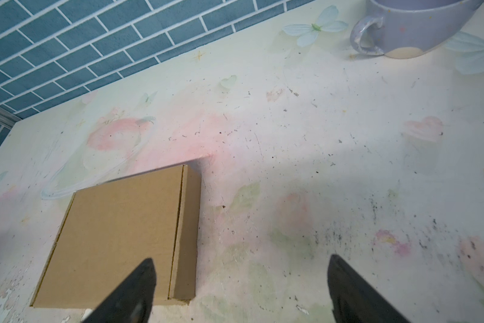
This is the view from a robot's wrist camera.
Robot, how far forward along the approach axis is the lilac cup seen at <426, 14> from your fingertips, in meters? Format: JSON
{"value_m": 0.19}
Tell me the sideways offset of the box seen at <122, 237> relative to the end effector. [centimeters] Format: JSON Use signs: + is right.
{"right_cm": -14}
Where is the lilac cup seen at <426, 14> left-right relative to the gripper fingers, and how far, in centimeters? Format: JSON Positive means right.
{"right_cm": 20}
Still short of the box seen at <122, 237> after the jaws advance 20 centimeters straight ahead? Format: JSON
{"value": false}
